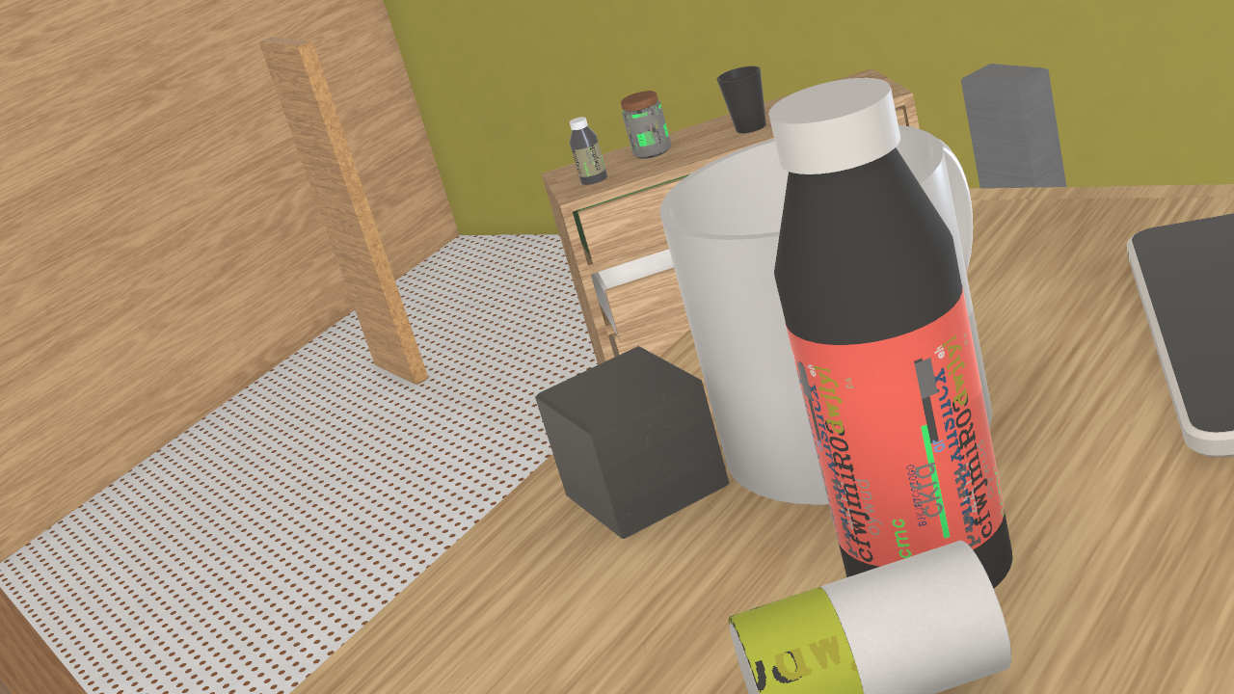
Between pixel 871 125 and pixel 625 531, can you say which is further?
pixel 625 531

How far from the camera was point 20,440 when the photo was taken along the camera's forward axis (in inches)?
143.44

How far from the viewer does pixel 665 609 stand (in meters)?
0.465

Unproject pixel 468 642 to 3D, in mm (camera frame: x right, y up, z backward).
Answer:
(-44, -86, -476)

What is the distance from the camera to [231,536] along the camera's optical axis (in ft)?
11.272

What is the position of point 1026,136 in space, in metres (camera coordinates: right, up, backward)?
(0.678, 0.349, -2.700)

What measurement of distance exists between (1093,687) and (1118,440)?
11.4 cm

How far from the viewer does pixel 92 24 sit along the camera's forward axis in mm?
3757

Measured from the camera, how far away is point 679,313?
2.849m

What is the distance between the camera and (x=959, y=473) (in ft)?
1.366

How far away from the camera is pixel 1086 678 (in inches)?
15.43

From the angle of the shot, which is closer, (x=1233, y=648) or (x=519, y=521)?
(x=1233, y=648)

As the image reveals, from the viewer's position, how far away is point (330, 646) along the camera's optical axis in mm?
2942

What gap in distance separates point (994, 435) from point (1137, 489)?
0.056m

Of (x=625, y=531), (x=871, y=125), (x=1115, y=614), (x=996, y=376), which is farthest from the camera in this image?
(x=996, y=376)

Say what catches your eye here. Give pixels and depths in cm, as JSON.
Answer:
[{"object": "battery", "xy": [879, 630], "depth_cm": 38.4}]

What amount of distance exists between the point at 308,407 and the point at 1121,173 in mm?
1964

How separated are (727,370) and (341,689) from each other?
0.481ft
